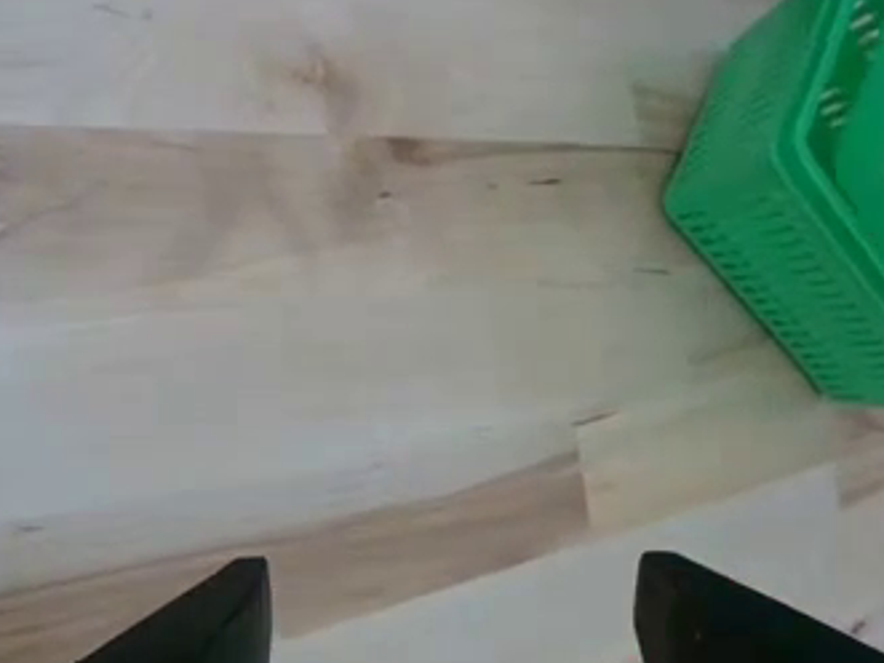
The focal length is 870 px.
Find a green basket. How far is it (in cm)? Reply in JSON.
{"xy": [754, 204], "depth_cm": 28.1}
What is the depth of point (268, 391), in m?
0.227
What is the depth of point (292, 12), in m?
0.237
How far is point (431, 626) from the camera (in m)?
0.250
